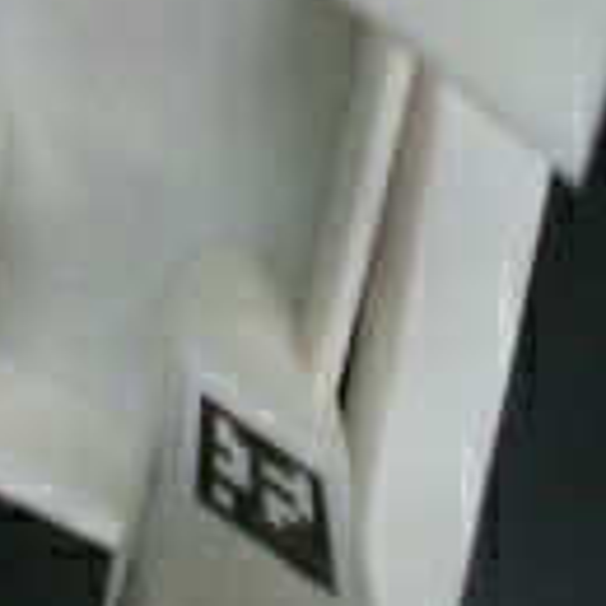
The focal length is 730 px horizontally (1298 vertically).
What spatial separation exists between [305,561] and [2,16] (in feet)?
0.287

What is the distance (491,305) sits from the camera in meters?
0.130

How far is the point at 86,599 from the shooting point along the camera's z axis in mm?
165

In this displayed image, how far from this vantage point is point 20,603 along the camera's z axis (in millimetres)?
163

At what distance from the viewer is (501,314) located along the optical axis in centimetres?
13.1

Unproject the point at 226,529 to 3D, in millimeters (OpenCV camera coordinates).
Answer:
(-9, 16, 89)

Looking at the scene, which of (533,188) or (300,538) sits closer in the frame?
(300,538)

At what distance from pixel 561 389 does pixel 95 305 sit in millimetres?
102

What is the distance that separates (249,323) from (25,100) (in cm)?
5.2

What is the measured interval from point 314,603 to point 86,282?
78 mm

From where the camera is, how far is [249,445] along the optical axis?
0.105m

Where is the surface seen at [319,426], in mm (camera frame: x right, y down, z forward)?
(3, 12, 125)

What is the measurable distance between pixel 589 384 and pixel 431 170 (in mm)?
64

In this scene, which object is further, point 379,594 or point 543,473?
point 543,473

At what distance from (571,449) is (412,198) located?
66 mm

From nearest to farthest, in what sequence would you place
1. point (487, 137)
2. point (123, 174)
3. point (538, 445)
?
point (487, 137) < point (123, 174) < point (538, 445)

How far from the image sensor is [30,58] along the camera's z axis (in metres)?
0.140

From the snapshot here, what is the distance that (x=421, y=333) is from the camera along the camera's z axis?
0.131m

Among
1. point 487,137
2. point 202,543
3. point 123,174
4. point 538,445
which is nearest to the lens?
point 202,543

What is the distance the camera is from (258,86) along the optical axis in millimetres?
146

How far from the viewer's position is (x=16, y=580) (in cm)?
16.2

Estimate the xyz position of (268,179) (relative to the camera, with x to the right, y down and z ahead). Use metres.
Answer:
(-0.007, -0.014, 0.150)

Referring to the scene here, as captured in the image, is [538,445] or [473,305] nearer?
[473,305]
